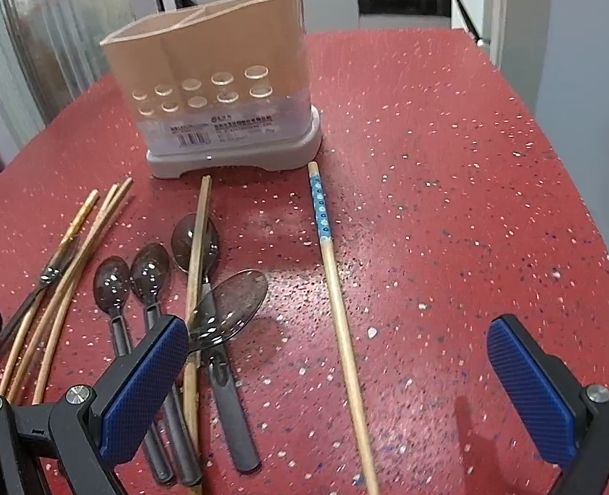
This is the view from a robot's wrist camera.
Q: For my depth test, please say which of the spot at pixel <428, 279> and the spot at pixel <256, 195> is the farther object.
A: The spot at pixel <256, 195>.
Q: For my depth test, please say which of the spot at pixel <163, 135> and the spot at pixel <390, 438> is the farther object.
A: The spot at pixel <163, 135>.
Q: For my depth test, please say which of the spot at pixel <328, 475> and the spot at pixel <543, 98> is the farther object.
A: The spot at pixel <543, 98>.
Q: how far between the spot at pixel <390, 438> and the spot at pixel <543, 98>
Round it. Write numbers in words.
A: Twenty-one inches.
Q: What is the distance between the camera and the spot at pixel <172, 19>? Round it. Write numbers in words.
A: Nine inches.
